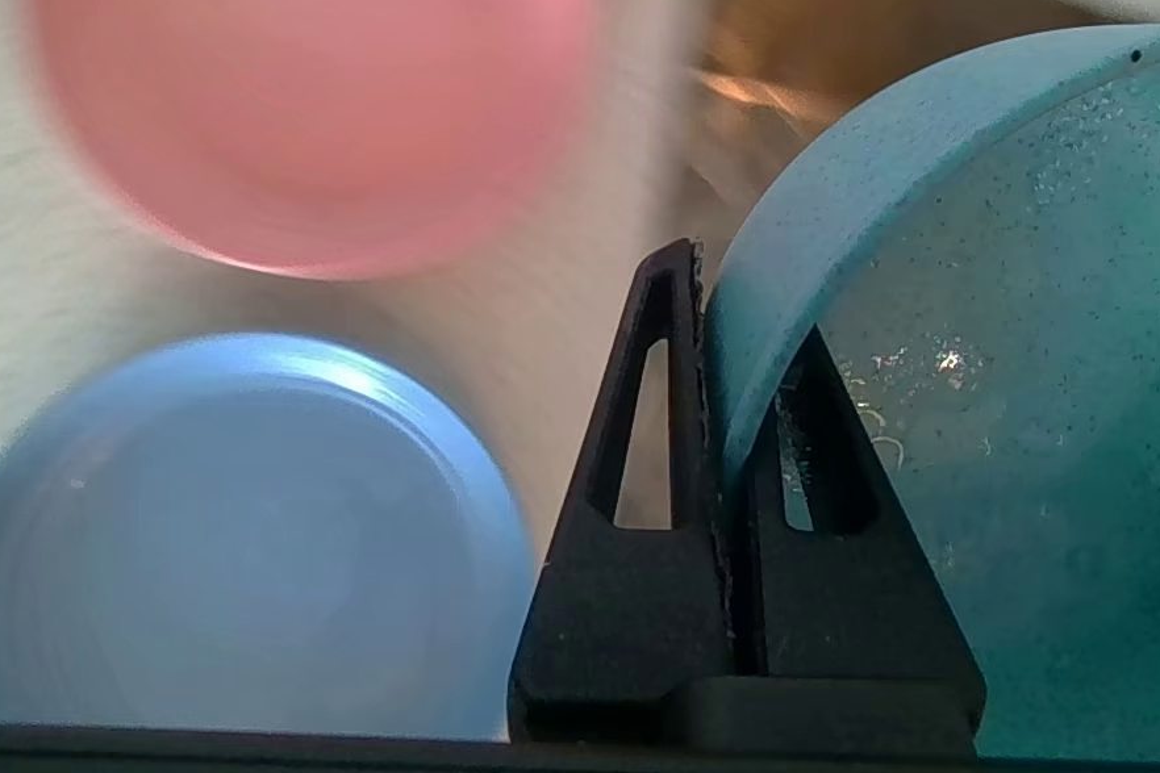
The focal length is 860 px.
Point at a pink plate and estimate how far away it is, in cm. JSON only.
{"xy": [303, 50], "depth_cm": 35.0}
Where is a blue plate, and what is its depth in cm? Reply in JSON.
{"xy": [225, 537], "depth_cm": 32.9}
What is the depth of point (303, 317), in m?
0.341
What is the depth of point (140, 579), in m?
0.323
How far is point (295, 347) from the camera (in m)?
0.327
